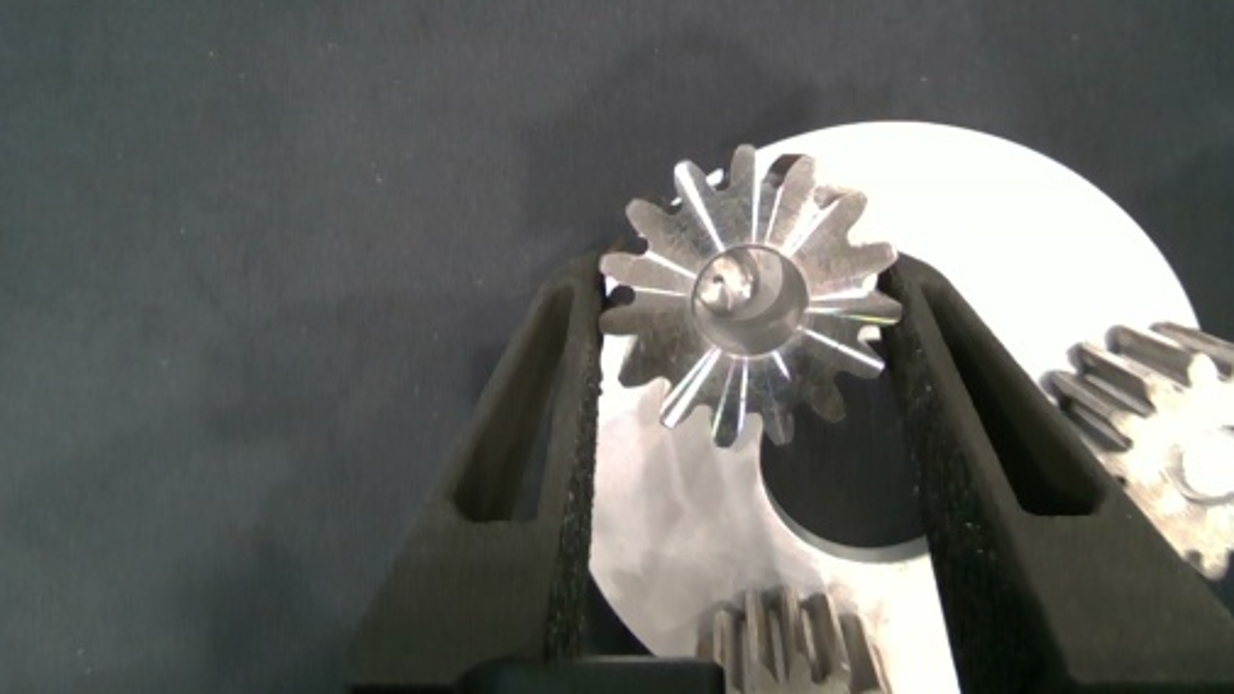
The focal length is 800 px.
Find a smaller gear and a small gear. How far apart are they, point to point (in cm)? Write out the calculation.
Smaller gear: pixel (792, 651), depth ≈ 15.8 cm
Small gear: pixel (1196, 421), depth ≈ 14.2 cm
Gap in the image plane ≈ 8.5 cm
Depth gap = 15.8 − 14.2 = 1.6 cm
Total distance = √(gap in the image plane² + depth gap²) = √(8.5² + 1.6²) = 8.6 cm
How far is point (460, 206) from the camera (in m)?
0.17
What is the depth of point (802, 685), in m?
0.15
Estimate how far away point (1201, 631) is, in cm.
6.5
